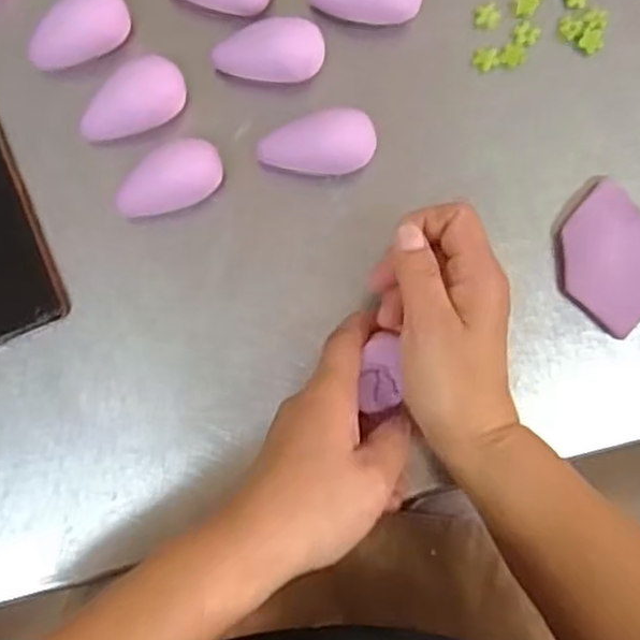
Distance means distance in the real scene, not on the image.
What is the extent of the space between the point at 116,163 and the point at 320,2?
0.164 metres

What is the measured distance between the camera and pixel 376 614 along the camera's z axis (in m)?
0.505

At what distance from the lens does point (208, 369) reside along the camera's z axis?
462 millimetres

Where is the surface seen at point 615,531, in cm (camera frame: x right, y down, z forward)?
(13.2, 9.4, 34.0)

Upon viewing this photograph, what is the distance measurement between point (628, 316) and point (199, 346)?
26.0 cm

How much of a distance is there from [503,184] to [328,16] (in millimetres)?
158

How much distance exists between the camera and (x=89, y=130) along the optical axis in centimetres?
46.2

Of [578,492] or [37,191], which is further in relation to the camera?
[37,191]

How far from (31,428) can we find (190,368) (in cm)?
10.0

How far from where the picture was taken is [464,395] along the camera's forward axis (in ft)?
1.183

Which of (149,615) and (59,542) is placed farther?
(59,542)

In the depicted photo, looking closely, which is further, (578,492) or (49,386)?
(49,386)

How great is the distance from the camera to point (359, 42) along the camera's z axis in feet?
1.627

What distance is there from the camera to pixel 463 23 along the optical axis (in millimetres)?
491

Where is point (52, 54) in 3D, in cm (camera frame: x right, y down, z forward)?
(-16.4, -16.3, 47.1)

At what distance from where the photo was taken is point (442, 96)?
0.485 meters

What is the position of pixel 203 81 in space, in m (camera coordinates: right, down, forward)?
(-0.075, -0.154, 0.493)

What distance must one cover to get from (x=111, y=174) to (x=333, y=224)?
0.142 metres

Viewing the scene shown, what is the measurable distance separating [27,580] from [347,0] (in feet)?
1.296

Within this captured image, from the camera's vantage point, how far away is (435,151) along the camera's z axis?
480 mm

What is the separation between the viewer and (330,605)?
51.6 centimetres
